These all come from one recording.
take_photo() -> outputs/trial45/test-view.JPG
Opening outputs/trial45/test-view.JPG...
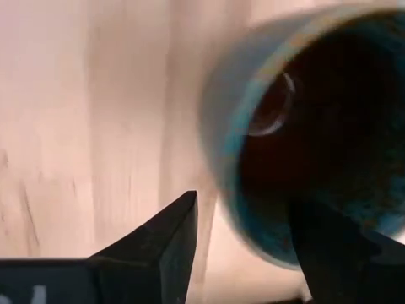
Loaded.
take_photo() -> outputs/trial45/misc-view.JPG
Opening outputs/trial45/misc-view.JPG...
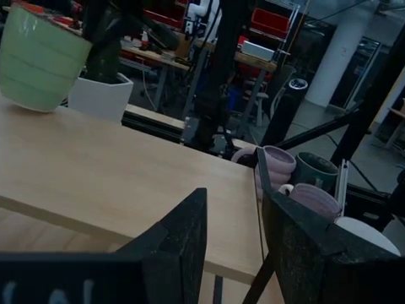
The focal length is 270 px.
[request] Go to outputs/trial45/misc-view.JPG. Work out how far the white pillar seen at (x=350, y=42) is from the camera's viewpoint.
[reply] Depth: 439.5 cm.
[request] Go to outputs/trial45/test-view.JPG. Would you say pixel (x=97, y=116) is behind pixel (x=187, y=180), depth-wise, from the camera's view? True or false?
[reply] False
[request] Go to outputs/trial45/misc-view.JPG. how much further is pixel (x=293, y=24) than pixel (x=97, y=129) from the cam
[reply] 315.8 cm more distance.
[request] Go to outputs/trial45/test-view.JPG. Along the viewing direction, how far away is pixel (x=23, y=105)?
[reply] Looks like 16.2 cm.
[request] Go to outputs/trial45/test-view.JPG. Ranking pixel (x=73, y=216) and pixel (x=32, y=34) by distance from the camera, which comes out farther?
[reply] Pixel (x=73, y=216) is further away.
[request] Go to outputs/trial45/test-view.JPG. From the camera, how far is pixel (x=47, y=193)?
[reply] 18.4 cm, roughly.
